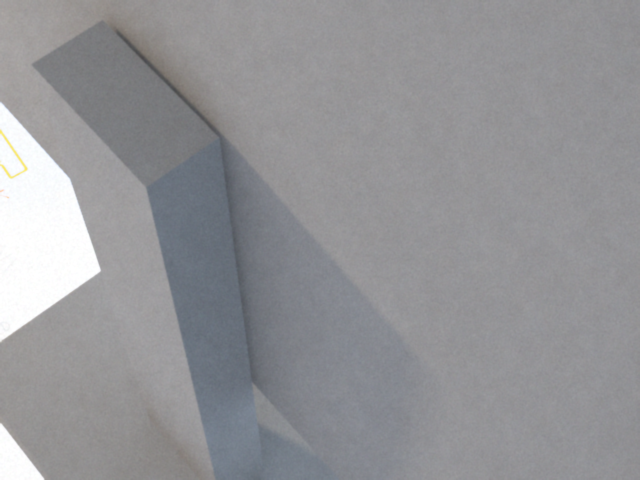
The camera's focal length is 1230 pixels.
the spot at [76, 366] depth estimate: 59.9 centimetres.
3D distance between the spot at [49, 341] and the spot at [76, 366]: 2.0 centimetres.
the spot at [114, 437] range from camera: 58.1 centimetres.
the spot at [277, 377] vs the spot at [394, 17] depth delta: 22.8 centimetres.
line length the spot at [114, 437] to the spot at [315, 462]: 9.6 centimetres.
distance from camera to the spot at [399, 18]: 22.3 centimetres.
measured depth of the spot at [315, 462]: 57.4 centimetres.
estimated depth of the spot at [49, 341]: 60.6 centimetres.
